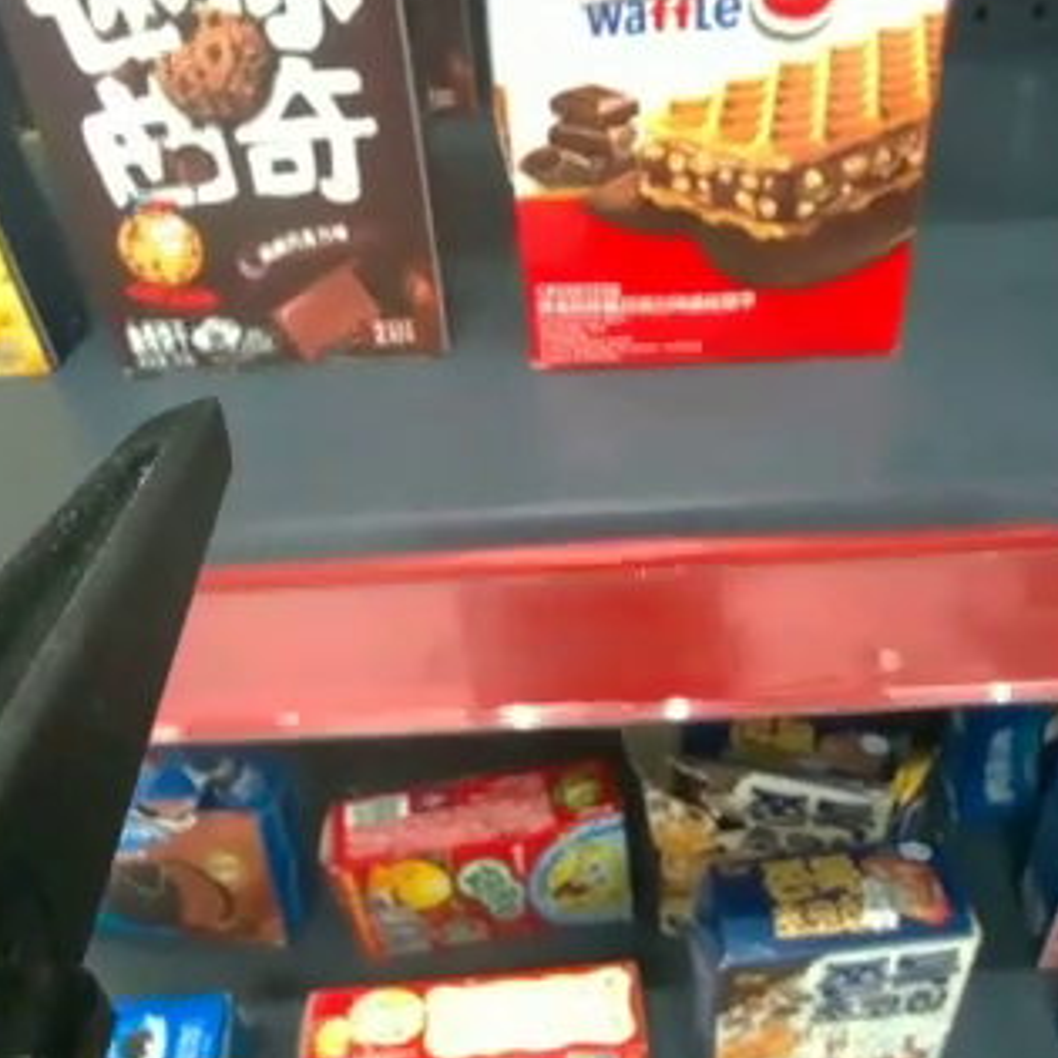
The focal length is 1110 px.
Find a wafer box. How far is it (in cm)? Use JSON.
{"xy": [720, 112], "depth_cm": 25.1}
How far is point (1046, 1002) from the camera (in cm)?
56.8
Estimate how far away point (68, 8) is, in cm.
24.3
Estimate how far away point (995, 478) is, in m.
0.251
